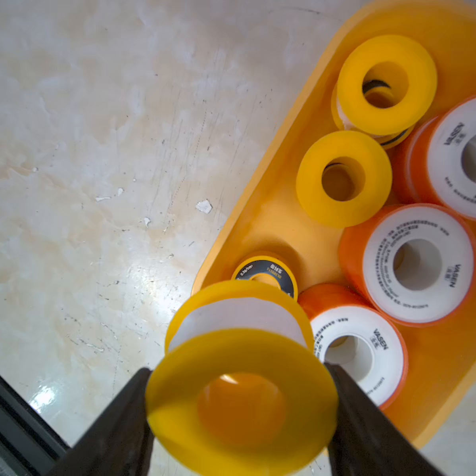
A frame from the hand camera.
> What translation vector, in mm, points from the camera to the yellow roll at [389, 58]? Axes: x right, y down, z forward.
(96, -102, 170)
